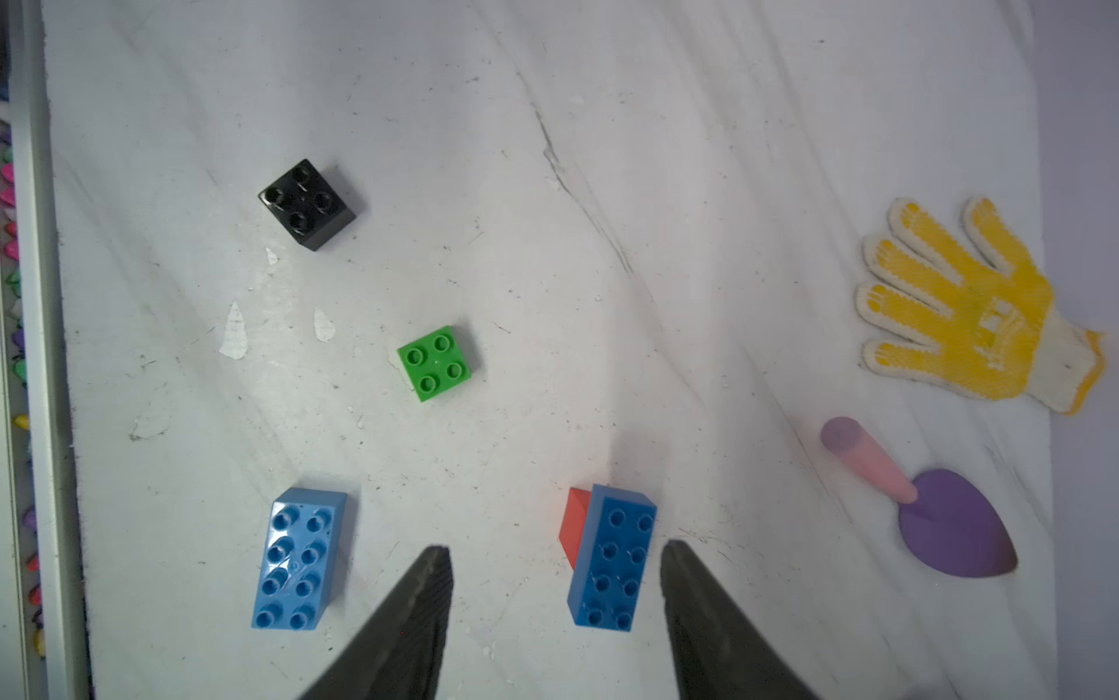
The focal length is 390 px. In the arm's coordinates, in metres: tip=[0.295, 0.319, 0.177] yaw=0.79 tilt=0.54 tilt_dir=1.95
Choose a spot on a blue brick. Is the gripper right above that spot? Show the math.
Blue brick: at (612, 556)
Going straight down, the gripper lands at: (497, 433)
Offset right in the picture ≈ 0.055 m
Offset up in the picture ≈ -0.050 m
Picture right, in the arm's axes = (cos(yaw), sin(yaw)) = (cos(0.79), sin(0.79)) = (0.704, 0.710)
Picture up, in the arm's axes = (-sin(yaw), cos(yaw)) = (-0.710, 0.704)
Move = offset right × picture right + offset up × picture up = 0.055 × (0.704, 0.710) + (-0.050) × (-0.710, 0.704) = (0.074, 0.004) m
New position = tip + move = (0.295, 0.319) + (0.074, 0.004) = (0.369, 0.323) m
Distance to move = √(0.074² + 0.004²) = 0.074 m
Lined up (within 0.02 m)? 0.074 ≥ 0.02, so no
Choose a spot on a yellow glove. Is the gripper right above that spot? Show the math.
Yellow glove: at (970, 308)
Going straight down, the gripper lands at: (497, 433)
Offset right in the picture ≈ 0.377 m
Offset up in the picture ≈ 0.085 m
Picture right, in the arm's axes = (cos(yaw), sin(yaw)) = (cos(0.79), sin(0.79)) = (0.704, 0.710)
Picture up, in the arm's axes = (-sin(yaw), cos(yaw)) = (-0.710, 0.704)
Move = offset right × picture right + offset up × picture up = 0.377 × (0.704, 0.710) + 0.085 × (-0.710, 0.704) = (0.205, 0.328) m
New position = tip + move = (0.295, 0.319) + (0.205, 0.328) = (0.500, 0.647) m
Distance to move = √(0.205² + 0.328²) = 0.387 m
Lined up (within 0.02 m)? 0.387 ≥ 0.02, so no
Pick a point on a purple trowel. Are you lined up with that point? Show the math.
Purple trowel: at (946, 515)
Going straight down, the gripper lands at: (497, 433)
Offset right in the picture ≈ 0.354 m
Offset up in the picture ≈ -0.069 m
Picture right, in the arm's axes = (cos(yaw), sin(yaw)) = (cos(0.79), sin(0.79)) = (0.704, 0.710)
Picture up, in the arm's axes = (-sin(yaw), cos(yaw)) = (-0.710, 0.704)
Move = offset right × picture right + offset up × picture up = 0.354 × (0.704, 0.710) + (-0.069) × (-0.710, 0.704) = (0.298, 0.203) m
New position = tip + move = (0.295, 0.319) + (0.298, 0.203) = (0.593, 0.522) m
Distance to move = √(0.298² + 0.203²) = 0.361 m
Lined up (within 0.02 m)? 0.361 ≥ 0.02, so no
